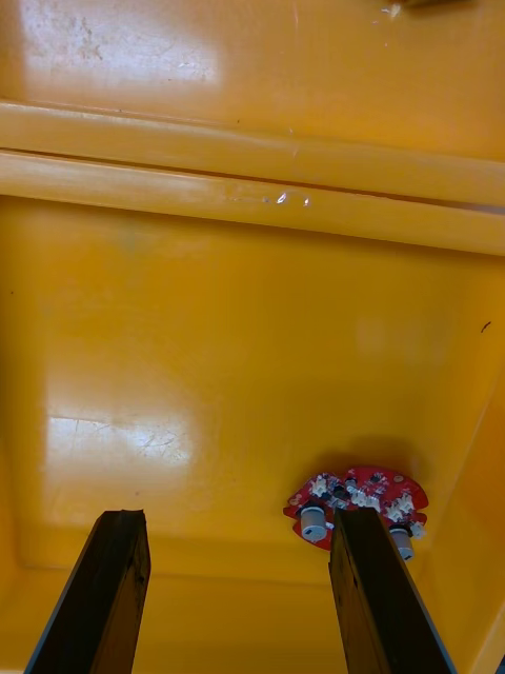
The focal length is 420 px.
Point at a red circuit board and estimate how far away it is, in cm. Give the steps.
Location: (363, 492)
Endpoints: (289, 500), (426, 519)
Size in pixels = sqrt((426 - 289)**2 + (519 - 500)**2) = 138 px
Real size ~ 9.4 cm
Depth = focal length * real size / size in pixels = 420 * 9.4 / 138 = 28.6 cm
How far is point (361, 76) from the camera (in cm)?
19.1
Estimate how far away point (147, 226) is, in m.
0.214
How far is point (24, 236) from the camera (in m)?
0.215
